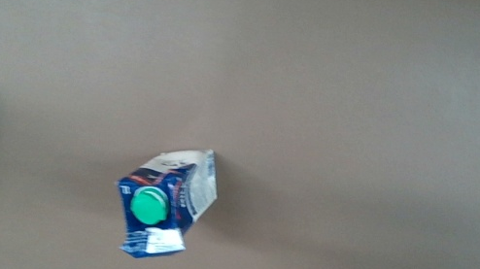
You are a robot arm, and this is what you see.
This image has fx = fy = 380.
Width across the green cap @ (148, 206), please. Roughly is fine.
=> About 34 millimetres.
